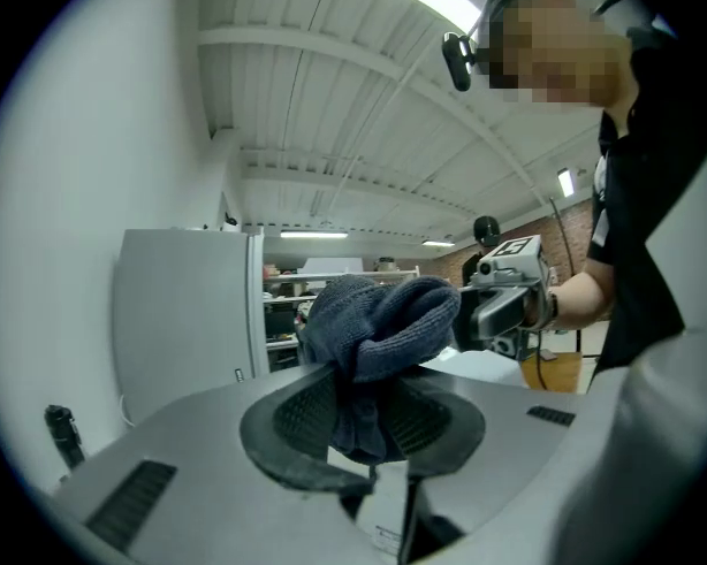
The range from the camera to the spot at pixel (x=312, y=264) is 160.9 inches.
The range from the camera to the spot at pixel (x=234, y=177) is 54.4 inches.
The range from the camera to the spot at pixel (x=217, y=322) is 19.5 inches.
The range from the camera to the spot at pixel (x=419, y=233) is 172.9 inches.
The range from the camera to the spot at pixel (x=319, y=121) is 51.9 inches.
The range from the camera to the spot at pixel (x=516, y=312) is 5.1 inches.
